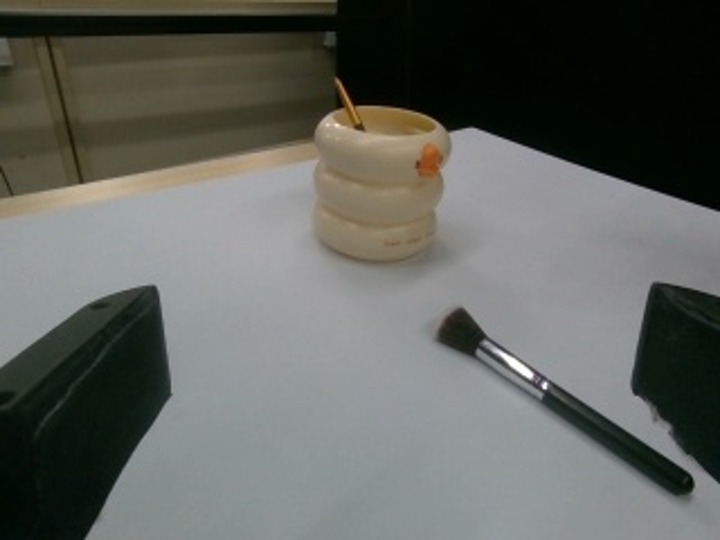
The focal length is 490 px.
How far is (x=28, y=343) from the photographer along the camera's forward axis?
0.884ft

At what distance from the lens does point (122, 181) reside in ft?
1.703

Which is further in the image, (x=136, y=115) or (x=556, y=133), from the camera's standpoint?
(x=136, y=115)

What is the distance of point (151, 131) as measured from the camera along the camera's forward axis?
59.74 inches

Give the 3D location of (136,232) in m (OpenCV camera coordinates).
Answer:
(-0.179, -0.030, 0.384)

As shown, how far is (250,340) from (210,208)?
7.30 inches

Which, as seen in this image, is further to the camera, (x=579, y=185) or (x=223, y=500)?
(x=579, y=185)

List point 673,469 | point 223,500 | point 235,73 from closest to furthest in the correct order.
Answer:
point 223,500 → point 673,469 → point 235,73

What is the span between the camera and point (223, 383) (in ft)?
0.849

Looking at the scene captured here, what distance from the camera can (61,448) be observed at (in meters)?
0.060

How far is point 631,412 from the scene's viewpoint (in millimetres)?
268

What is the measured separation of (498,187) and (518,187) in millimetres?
24

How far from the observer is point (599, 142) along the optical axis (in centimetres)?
105.7

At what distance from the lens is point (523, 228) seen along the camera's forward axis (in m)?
0.449

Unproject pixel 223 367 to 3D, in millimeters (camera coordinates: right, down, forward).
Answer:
(-76, 54, 268)

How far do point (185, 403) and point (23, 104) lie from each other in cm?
138.5

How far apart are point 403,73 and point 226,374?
144.4 cm

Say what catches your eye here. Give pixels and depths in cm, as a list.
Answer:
- cream ringed holder [381,176]: 33.6 cm
- black makeup brush [554,397]: 26.0 cm
